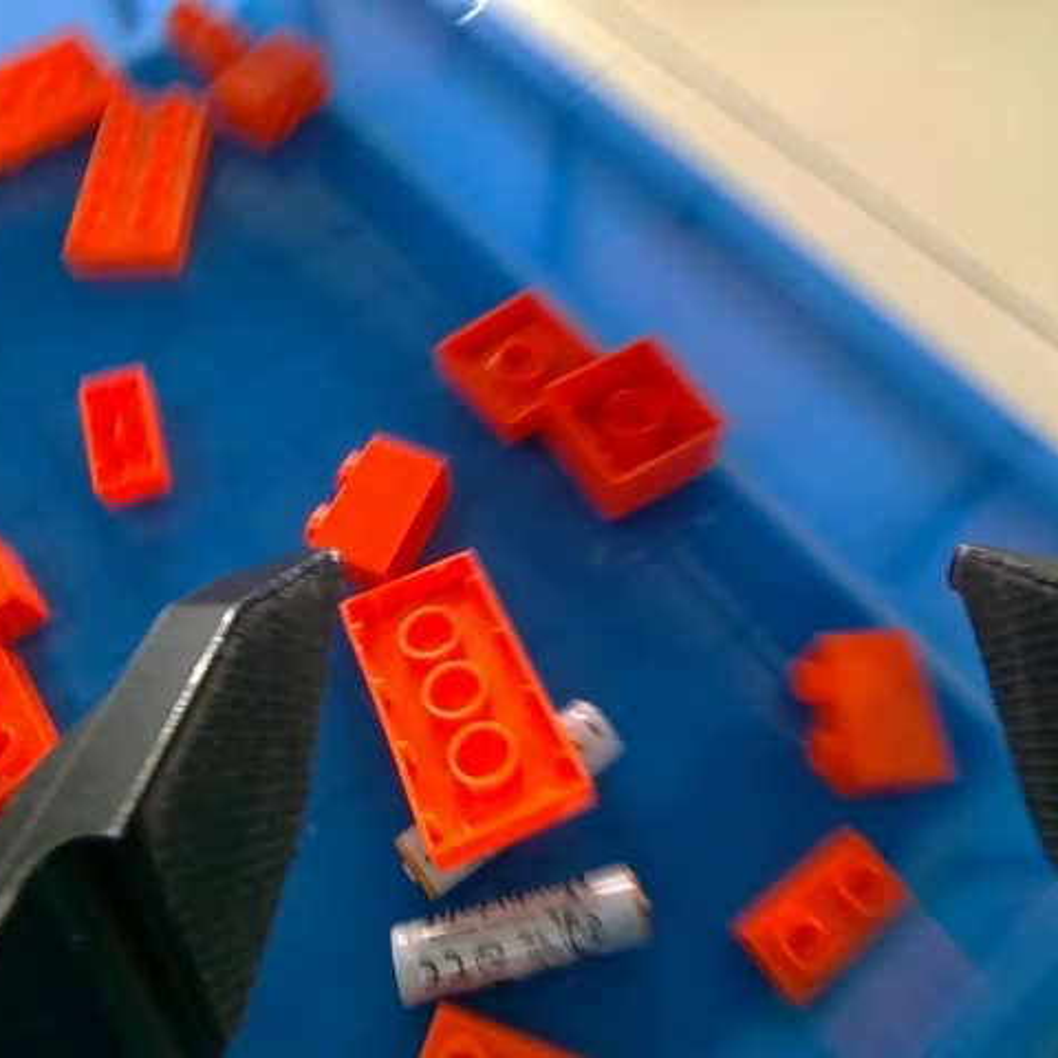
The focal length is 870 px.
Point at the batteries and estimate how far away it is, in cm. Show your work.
Location: (514, 937)
Endpoints: (396, 969), (646, 899)
Size in pixels = sqrt((646 - 396)^2 + (969 - 899)^2) = 260 px
Actual size: about 4.7 cm
Depth = focal length * actual size / size in pixels = 870 * 4.7 / 260 = 15.7 cm
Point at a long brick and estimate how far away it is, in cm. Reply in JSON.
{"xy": [455, 702], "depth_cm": 16.9}
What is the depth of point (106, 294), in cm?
23.4
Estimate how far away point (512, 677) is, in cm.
17.1
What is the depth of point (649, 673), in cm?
18.7
